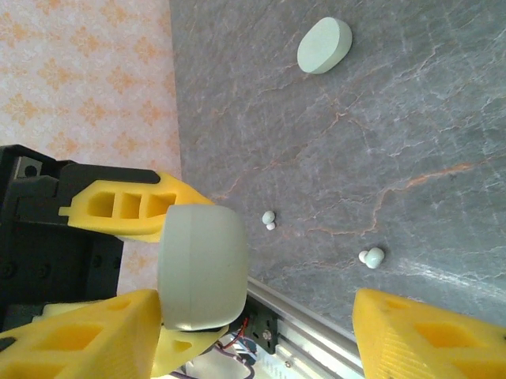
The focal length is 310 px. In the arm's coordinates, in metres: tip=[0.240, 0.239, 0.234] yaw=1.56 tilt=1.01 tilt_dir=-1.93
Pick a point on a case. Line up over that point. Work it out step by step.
Case: at (202, 268)
Where the gripper would land: (257, 303)
Gap right in the picture ~ -0.006 m
Gap up in the picture ~ 0.012 m
Picture right, in the arm's axes = (cos(yaw), sin(yaw)) = (cos(1.56), sin(1.56)) = (0.011, 1.000)
Picture up, in the arm's axes = (-sin(yaw), cos(yaw)) = (-1.000, 0.011)
Move = gap right * picture right + gap up * picture up = -0.006 * (0.011, 1.000) + 0.012 * (-1.000, 0.011) = (-0.012, -0.006) m
Target = tip + move = (0.240, 0.239) + (-0.012, -0.006) = (0.228, 0.233) m
Distance to move = sqrt((-0.012)**2 + (-0.006)**2) = 0.013 m
Lined up already (within 0.02 m)? 0.013 < 0.02, so yes
